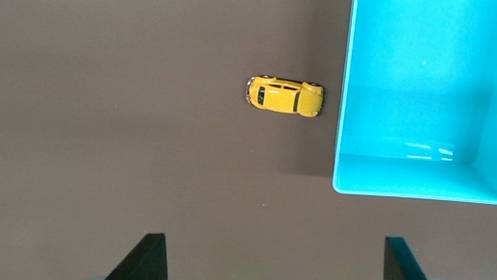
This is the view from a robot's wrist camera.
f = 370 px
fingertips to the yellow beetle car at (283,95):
36.1 cm
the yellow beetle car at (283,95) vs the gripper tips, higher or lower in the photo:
higher
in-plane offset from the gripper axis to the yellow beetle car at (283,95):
left by 1.4 cm; up by 3.7 cm
